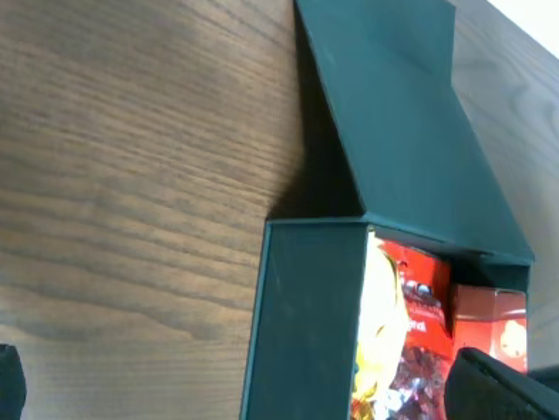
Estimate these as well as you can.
- What distance separates the container wall at x=306, y=335 from the camera, in centimeters? Roughly is fine.
= 27
- In this photo, does point x=242, y=387 lie less than 50 centimeters from the point the shot was taken from?
= Yes.
- How far apart are point x=522, y=266 and the container wall at x=306, y=335 in real space, point to point, in centimeters? Roughly is fine.
= 20
- which is nearer, point x=461, y=180 or point x=229, y=306
= point x=229, y=306
- How far back from the lens is point x=522, y=266, in centimeters? Roughly is fine.
= 37
